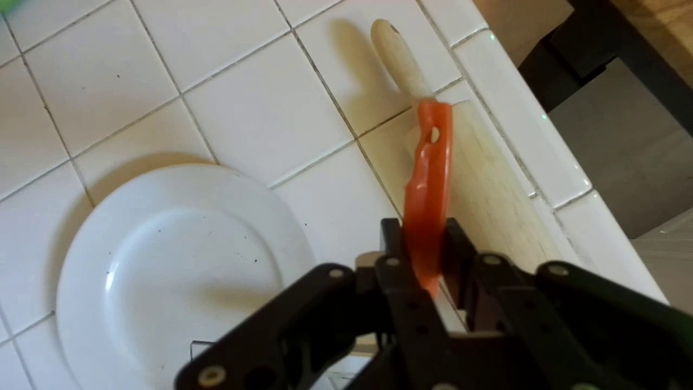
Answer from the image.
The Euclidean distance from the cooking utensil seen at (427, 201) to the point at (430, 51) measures 21.7 centimetres.
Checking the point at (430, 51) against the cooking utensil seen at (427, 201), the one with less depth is the cooking utensil seen at (427, 201).
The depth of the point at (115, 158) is 34.7 centimetres.
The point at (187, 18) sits 35.4 centimetres from the camera.
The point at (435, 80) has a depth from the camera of 33.0 centimetres.
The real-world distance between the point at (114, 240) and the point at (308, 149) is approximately 17.4 centimetres.
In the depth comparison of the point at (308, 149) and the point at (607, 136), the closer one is the point at (308, 149).
